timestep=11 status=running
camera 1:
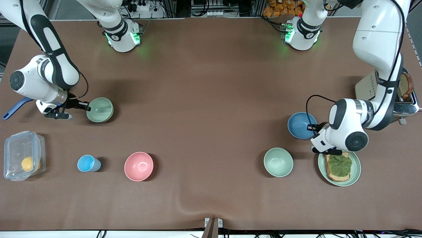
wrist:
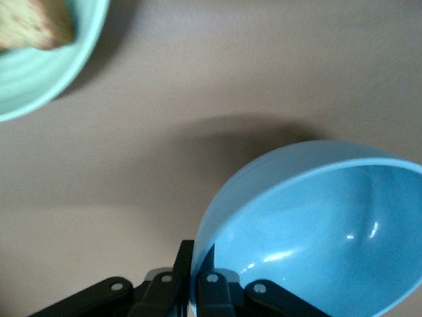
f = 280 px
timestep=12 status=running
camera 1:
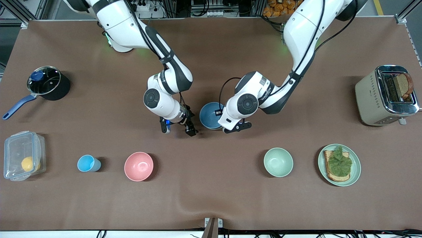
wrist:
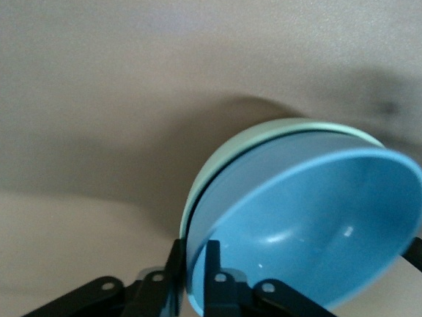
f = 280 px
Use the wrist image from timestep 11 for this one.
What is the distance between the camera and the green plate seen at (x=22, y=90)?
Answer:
0.151 m
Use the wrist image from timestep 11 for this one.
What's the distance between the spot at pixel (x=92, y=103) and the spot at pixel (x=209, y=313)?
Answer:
0.135 m
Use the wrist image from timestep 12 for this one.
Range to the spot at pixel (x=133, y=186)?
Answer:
0.207 m
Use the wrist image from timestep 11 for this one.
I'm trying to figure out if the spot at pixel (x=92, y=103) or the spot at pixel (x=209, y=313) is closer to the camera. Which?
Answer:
The spot at pixel (x=209, y=313)
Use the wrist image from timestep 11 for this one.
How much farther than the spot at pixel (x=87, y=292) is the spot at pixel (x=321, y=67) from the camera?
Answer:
0.046 m
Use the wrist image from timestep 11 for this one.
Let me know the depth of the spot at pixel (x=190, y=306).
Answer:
0.289 m
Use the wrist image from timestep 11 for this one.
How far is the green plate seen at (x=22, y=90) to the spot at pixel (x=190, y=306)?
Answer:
0.245 m
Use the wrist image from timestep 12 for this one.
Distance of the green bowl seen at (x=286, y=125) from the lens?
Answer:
0.160 m
